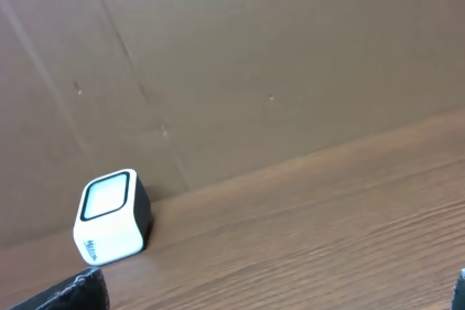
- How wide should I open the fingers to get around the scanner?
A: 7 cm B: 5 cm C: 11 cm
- C
